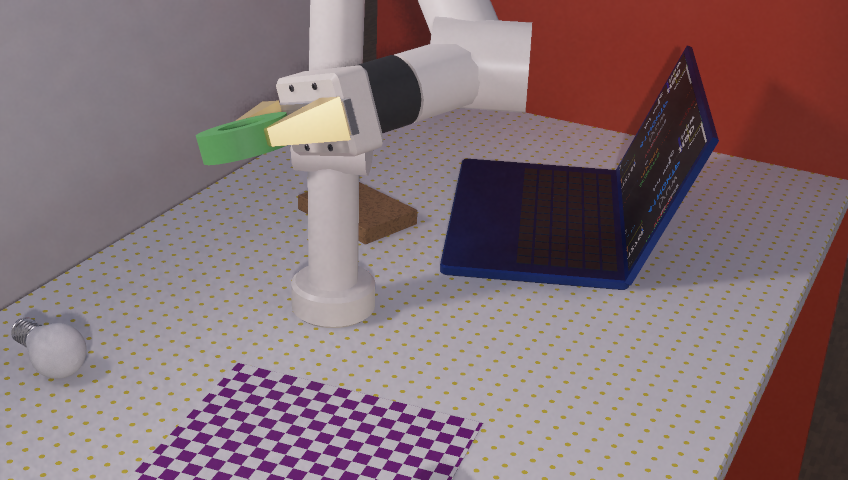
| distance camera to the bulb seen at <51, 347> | 3.6 ft |
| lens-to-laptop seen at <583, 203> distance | 4.8 ft |
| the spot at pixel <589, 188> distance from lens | 5.0 ft |
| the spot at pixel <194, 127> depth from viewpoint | 5.2 ft |
